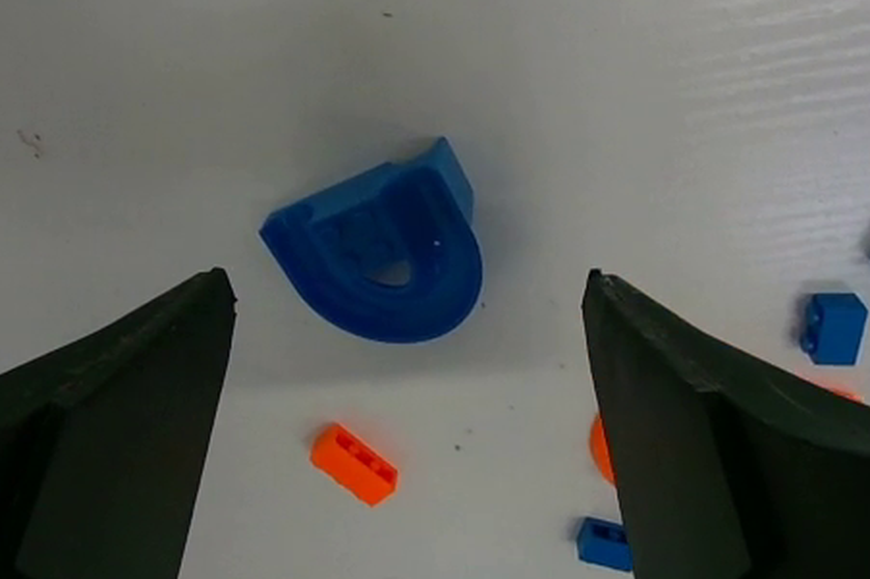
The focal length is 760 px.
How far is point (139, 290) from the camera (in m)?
0.19
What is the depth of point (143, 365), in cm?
10.7
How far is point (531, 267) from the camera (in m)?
0.18
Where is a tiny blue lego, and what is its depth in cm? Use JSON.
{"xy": [832, 330], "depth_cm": 17.6}
